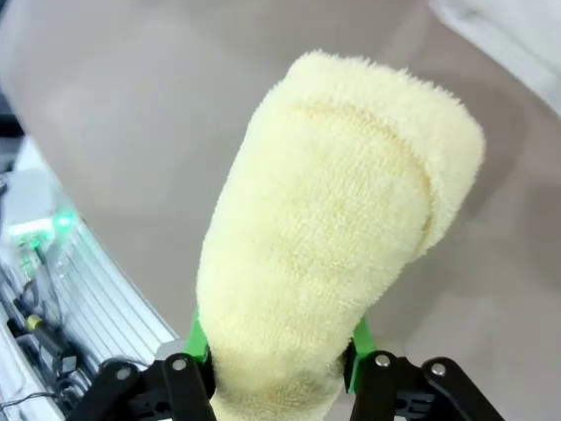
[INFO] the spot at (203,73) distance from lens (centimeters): 26.4
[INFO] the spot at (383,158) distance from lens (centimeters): 9.7
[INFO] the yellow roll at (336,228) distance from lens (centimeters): 10.2
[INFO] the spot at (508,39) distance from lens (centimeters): 16.0
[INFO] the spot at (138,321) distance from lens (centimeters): 50.5
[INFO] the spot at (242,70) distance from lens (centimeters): 25.0
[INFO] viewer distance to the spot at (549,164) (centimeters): 17.4
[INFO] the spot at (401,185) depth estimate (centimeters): 9.9
